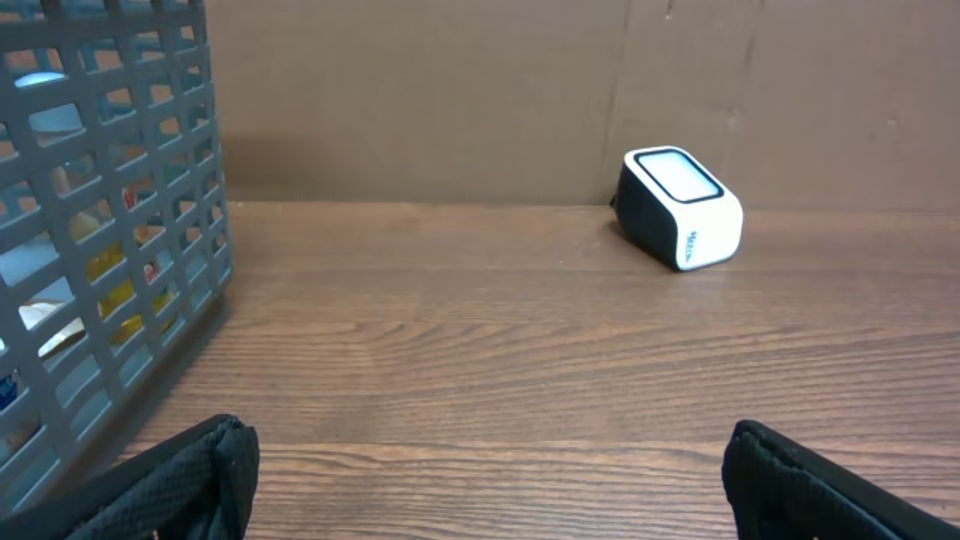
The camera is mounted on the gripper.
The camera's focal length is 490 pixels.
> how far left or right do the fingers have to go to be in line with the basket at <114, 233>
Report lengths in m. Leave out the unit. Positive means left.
0.184
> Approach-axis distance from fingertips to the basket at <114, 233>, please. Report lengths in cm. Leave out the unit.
15.5
